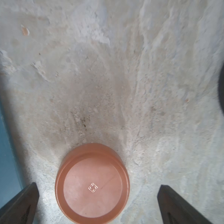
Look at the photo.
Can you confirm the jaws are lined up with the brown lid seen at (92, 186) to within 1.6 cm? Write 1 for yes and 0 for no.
0
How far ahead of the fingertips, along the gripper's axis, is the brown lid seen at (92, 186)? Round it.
3 cm
